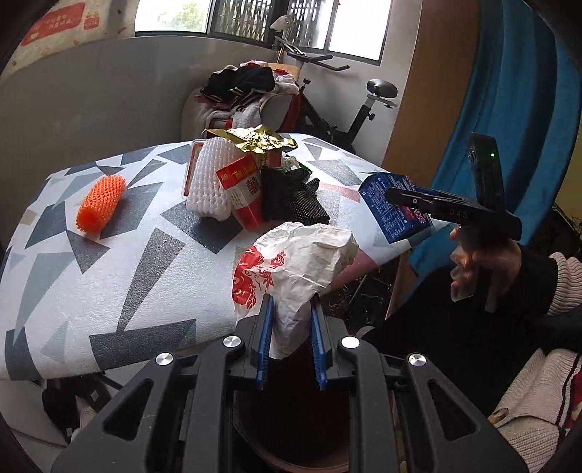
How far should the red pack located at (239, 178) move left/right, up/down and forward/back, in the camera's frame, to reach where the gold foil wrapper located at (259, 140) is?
Right: 0.017 m, up: 0.070 m, forward: 0.040 m
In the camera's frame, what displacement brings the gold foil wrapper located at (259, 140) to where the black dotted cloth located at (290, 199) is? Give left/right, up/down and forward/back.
Right: 0.045 m, down: 0.086 m, forward: 0.024 m
